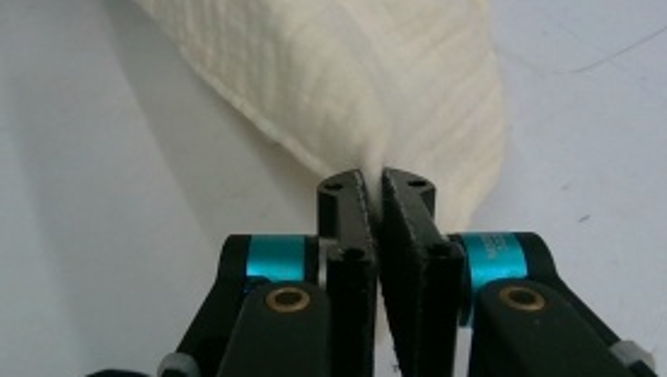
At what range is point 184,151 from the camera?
219mm

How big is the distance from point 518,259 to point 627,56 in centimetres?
21.7

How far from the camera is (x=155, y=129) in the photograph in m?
0.226

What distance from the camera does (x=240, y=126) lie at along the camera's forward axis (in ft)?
0.745

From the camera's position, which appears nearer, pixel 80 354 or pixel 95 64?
pixel 80 354

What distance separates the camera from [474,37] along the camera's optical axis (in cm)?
19.1

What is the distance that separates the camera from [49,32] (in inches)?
10.25

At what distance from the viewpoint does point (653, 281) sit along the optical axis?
0.189 m

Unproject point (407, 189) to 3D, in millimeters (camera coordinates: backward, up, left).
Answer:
(-100, 0, -14)

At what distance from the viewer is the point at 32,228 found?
0.651ft

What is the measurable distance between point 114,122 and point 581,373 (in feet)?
0.710

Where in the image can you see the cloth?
[349,25]

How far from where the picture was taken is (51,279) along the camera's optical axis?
18.7cm

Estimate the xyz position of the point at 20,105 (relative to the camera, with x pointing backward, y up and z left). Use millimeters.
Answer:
(-234, 38, 143)

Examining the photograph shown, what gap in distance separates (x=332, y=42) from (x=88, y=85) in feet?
0.468

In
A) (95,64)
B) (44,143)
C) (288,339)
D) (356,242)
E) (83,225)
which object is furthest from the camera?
(95,64)

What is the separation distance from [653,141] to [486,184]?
0.085 metres

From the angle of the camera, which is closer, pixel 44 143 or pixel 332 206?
pixel 332 206
